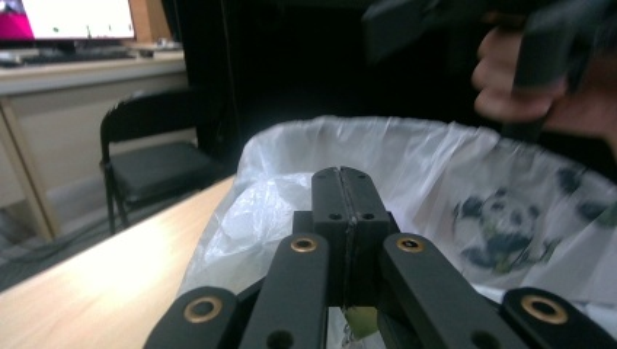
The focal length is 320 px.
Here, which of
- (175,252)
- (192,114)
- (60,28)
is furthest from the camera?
(60,28)

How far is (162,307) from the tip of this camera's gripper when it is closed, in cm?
40.7

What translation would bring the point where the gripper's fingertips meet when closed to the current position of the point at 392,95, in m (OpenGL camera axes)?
(0.359, 0.360, -1.284)

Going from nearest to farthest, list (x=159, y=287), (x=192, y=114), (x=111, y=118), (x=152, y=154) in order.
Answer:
1. (x=159, y=287)
2. (x=111, y=118)
3. (x=192, y=114)
4. (x=152, y=154)

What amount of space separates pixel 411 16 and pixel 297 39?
1.547 metres

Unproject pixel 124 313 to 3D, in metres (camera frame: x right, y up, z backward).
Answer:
(-0.240, -0.181, -0.408)

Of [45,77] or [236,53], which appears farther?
[236,53]

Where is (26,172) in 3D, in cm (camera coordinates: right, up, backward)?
(-117.6, 1.1, -130.7)

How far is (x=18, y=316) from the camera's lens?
0.397 m

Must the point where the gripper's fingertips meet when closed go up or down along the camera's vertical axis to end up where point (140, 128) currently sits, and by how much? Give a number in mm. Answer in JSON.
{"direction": "up", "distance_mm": 162}

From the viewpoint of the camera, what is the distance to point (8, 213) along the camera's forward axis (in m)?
1.591

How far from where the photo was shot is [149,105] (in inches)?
40.00

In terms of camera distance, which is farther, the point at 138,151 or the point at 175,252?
the point at 138,151

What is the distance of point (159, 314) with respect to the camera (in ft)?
1.346

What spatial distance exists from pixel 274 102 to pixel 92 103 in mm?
884

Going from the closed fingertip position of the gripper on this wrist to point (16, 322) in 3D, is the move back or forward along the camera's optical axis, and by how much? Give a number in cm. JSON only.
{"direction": "forward", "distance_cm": 27.7}

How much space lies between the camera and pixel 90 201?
65.48 inches

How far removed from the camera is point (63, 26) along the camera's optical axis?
5.053 feet

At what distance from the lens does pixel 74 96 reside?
1.380 m

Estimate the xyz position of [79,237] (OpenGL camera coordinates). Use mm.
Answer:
(-1089, -299, -1487)

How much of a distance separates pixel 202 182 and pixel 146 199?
8.93 inches

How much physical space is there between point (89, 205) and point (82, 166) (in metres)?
0.280

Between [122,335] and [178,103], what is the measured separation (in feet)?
2.848

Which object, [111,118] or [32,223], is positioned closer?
[111,118]

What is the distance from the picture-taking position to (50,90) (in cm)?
130.1

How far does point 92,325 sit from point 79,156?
136.8 centimetres

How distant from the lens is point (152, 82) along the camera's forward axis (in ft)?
5.461
